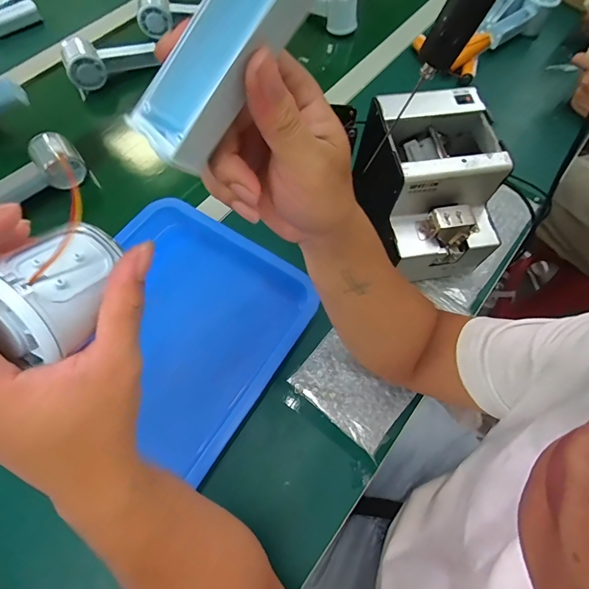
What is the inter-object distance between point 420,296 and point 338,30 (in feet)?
2.05

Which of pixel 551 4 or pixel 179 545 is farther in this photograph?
pixel 551 4

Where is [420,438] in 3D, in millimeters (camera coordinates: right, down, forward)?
(192, 220, 584)

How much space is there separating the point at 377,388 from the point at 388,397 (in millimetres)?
16

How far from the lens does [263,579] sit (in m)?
0.29

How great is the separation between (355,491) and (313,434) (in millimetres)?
72

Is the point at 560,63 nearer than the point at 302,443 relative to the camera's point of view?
No

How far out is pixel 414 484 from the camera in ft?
1.75

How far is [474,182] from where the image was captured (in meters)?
0.41

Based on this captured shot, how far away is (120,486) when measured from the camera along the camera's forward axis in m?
0.19

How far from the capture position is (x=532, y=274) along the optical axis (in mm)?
1350

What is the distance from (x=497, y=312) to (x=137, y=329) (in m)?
1.18

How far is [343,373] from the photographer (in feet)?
1.47

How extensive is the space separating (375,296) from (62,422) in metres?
0.23

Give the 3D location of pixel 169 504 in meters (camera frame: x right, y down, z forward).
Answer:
(-0.070, 0.118, 0.214)

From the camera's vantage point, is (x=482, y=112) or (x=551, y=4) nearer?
(x=482, y=112)

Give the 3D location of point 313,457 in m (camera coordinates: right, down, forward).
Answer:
(0.021, 0.180, 0.423)

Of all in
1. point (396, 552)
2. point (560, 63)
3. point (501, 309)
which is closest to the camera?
point (396, 552)

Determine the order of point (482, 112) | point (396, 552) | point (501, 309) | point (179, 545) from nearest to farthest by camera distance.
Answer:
point (179, 545)
point (396, 552)
point (482, 112)
point (501, 309)

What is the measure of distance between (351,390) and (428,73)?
1.092 feet

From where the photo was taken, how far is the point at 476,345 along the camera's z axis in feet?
1.08

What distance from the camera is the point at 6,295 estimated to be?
0.503ft

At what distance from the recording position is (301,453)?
0.42 metres
